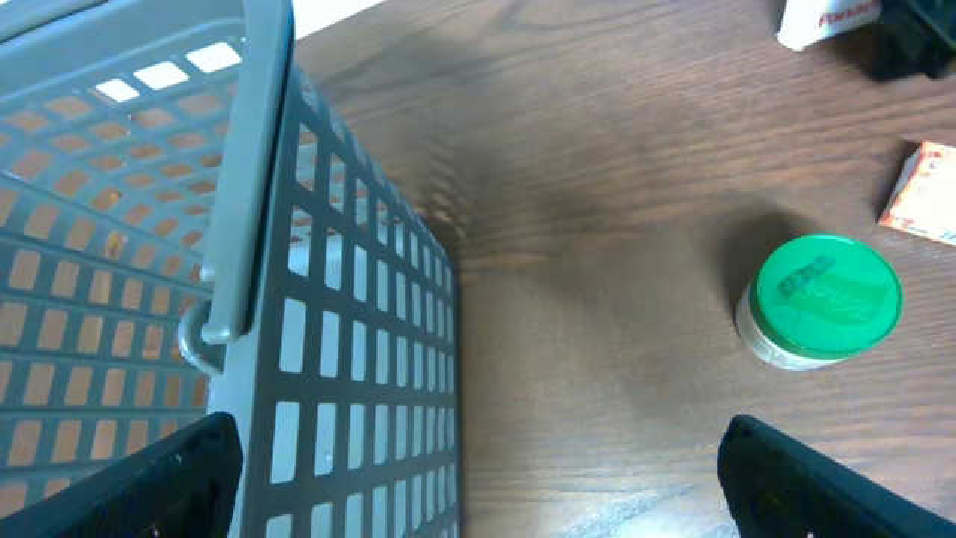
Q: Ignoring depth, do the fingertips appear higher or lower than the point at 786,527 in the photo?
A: The fingertips are higher in the photo.
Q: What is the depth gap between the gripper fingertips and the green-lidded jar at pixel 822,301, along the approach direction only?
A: 14.8 centimeters from the fingertips.
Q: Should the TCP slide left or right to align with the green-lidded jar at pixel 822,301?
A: It's right for the green-lidded jar at pixel 822,301.
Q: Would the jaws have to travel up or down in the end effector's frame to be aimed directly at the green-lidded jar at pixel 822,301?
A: Go down.
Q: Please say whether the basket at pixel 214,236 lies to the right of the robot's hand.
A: no
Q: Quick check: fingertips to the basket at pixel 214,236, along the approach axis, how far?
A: 5.4 centimeters or so.
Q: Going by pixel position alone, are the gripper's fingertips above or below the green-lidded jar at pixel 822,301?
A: The gripper's fingertips appear below the green-lidded jar at pixel 822,301 in the photo.
